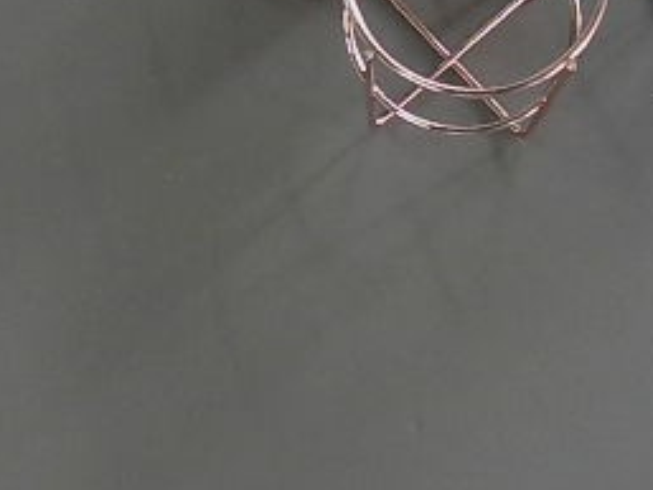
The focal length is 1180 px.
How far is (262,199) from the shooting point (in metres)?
0.478

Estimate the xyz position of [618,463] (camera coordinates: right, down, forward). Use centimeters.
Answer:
(11.2, 8.4, 45.9)

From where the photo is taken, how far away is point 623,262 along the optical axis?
0.468 meters

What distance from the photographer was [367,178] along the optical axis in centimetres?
47.7

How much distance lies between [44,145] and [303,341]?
0.133 meters

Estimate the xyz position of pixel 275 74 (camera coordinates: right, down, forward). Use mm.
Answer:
(-21, -70, 484)

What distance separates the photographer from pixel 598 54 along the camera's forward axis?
47.9 cm

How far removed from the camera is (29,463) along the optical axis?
469 millimetres

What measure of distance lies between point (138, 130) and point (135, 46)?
0.036 m

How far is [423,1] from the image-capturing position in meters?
0.485

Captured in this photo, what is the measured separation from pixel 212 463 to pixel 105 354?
0.060 meters

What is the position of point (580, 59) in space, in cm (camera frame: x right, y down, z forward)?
(10.4, -7.6, 47.9)

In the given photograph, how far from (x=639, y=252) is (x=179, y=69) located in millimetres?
200

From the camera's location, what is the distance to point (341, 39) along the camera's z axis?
1.590 ft

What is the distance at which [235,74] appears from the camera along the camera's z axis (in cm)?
48.5

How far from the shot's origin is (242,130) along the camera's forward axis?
482 mm

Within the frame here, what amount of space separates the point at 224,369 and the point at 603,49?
0.201 metres

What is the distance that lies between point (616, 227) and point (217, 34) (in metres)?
0.181
